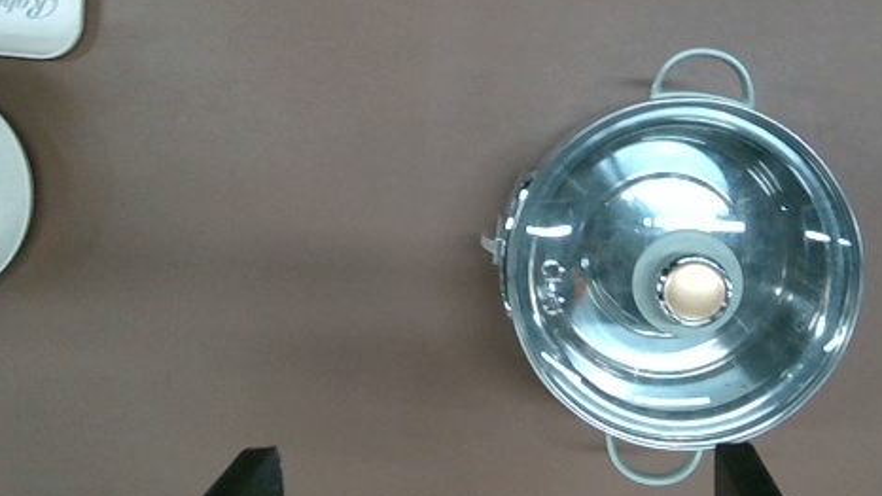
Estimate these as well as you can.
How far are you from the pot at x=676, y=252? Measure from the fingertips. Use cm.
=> 30.6 centimetres.
